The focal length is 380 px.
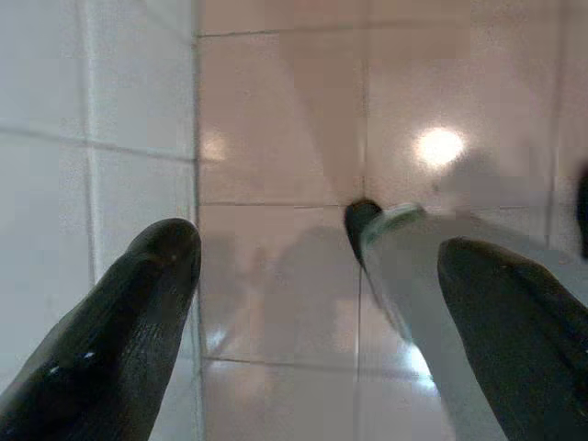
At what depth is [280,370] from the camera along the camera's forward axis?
652 mm

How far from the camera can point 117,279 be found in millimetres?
70

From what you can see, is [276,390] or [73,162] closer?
[73,162]

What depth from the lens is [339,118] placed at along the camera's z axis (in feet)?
1.98

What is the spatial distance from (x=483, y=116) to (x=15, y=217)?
23.80 inches

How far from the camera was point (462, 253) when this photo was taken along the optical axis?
95 mm

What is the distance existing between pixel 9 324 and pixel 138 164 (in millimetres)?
228

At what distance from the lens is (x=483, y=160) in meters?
0.59

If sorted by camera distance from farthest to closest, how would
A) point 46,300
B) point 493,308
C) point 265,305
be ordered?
point 265,305
point 46,300
point 493,308

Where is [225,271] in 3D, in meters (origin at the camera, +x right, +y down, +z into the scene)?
(-0.125, 0.091, 0.646)

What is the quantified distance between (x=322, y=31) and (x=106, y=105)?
36.2 centimetres

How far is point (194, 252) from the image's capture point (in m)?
0.10

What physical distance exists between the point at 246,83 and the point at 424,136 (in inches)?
11.72

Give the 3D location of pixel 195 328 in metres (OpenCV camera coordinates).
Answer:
(-0.180, 0.193, 0.655)

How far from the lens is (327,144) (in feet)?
2.00

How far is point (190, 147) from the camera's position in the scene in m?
0.60

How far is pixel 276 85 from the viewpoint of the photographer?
607mm

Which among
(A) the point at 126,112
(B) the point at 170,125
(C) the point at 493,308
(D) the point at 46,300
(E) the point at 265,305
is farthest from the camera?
(E) the point at 265,305

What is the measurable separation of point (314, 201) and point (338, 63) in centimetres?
22.2

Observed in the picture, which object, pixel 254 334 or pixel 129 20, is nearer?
pixel 129 20

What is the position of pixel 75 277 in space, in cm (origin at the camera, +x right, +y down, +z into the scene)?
(-20.0, 5.3, 33.5)

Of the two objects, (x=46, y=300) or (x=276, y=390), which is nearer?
(x=46, y=300)

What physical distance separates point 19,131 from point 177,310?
0.914 ft
